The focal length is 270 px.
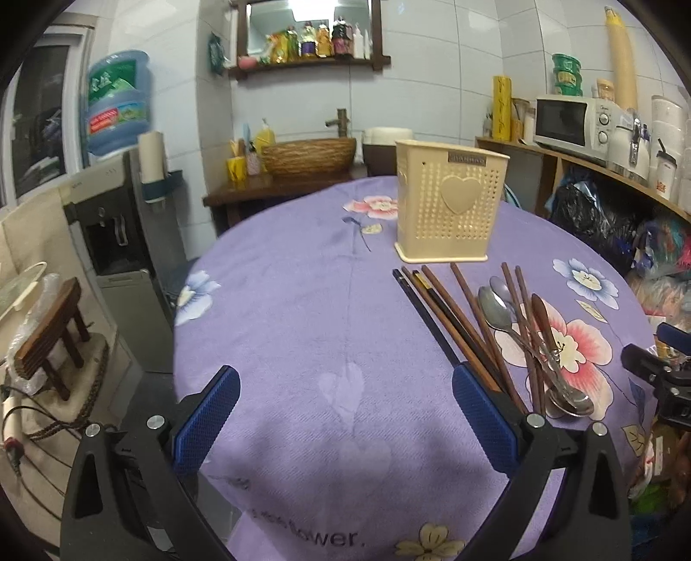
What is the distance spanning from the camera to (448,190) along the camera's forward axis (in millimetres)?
280

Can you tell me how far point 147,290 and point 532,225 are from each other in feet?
3.745

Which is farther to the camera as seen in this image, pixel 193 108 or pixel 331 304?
pixel 193 108

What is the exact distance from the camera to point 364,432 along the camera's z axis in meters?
0.155

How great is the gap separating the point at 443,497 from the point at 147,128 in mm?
1180

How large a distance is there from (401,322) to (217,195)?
84.7cm

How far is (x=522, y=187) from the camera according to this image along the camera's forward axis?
1086mm

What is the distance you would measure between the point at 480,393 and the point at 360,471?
9.5 cm

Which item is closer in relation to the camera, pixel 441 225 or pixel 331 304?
pixel 331 304

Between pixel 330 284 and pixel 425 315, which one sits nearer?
pixel 425 315

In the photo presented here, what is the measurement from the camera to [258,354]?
0.699 ft

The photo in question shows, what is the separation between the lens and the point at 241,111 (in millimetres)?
1006

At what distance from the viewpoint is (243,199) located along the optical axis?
0.836 meters

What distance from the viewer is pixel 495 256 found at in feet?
1.155

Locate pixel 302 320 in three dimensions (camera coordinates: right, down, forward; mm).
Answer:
(-42, 29, 249)

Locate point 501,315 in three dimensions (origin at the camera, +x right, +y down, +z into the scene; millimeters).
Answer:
(150, 25, 226)

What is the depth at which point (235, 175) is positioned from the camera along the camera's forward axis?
1022 millimetres

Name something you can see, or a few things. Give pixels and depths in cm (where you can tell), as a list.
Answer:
- purple flowered tablecloth (302,302): 27.1 cm
- cream perforated utensil holder (449,207): 29.3 cm
- basket (309,156): 80.8 cm
- water dispenser (125,207)
- wooden stool (52,337)
- brown-handled utensil (544,324): 21.9 cm
